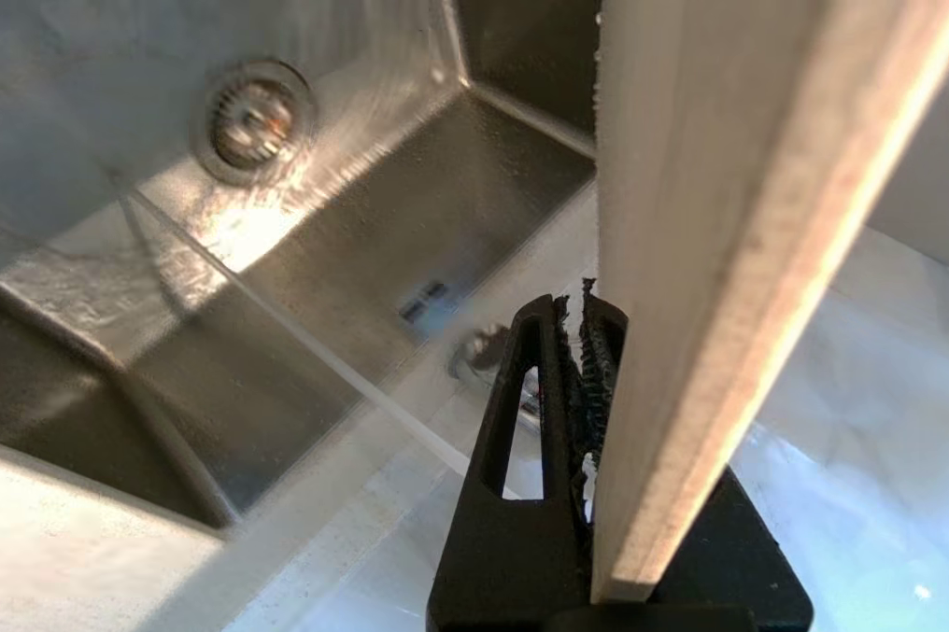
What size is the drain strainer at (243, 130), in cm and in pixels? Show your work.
True size ≈ 11.6 cm
Edges: (208, 170), (296, 72)
Apparent size = sqrt((296 - 208)^2 + (170 - 72)^2) = 132 px
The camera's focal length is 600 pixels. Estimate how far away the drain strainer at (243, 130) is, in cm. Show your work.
Distance from the camera = focal length * true size / apparent size = 600 * 11.6 / 132 = 52.7 cm
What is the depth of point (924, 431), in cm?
56.4
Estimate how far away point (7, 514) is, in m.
0.298
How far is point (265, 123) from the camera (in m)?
0.532
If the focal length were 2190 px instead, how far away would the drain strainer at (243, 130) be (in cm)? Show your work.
Distance from the camera = focal length * true size / apparent size = 2190 * 11.6 / 132 = 192.5 cm
